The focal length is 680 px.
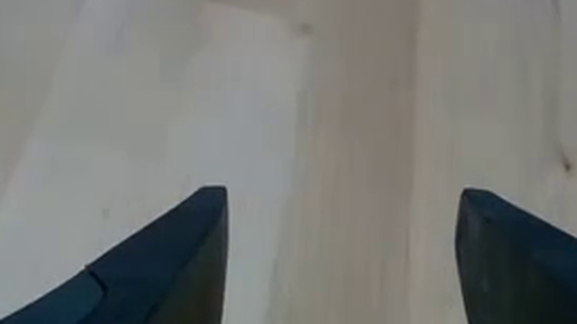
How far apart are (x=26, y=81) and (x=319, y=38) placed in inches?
4.82

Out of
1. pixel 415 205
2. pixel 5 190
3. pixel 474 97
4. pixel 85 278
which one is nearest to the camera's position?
pixel 85 278

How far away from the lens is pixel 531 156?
0.28 m

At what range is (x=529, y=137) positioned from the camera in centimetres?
29.0

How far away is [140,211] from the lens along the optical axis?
24.1 centimetres

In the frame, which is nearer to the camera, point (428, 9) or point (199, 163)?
point (199, 163)

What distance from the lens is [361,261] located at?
24.8 centimetres

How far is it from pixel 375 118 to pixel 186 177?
82mm

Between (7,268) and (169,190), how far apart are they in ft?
0.20

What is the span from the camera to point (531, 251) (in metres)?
0.08

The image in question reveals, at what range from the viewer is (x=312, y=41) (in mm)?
294

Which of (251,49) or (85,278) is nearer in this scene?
(85,278)

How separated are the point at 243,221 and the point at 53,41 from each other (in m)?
0.11

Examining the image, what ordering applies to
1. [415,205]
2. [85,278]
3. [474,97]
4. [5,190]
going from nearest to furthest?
[85,278] → [5,190] → [415,205] → [474,97]

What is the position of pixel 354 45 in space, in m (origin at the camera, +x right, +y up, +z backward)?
(0.029, 0.052, -0.298)

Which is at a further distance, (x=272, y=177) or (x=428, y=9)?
(x=428, y=9)

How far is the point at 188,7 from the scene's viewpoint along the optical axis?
0.954ft

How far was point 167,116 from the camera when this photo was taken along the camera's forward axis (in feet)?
0.86

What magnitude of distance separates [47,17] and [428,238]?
176 mm

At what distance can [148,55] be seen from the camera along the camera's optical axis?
27.4 cm

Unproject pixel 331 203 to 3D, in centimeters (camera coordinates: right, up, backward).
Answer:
(1.6, -1.5, -25.7)

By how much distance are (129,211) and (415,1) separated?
16.8 centimetres

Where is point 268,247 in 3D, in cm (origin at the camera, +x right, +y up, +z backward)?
(-0.7, -3.0, -24.4)
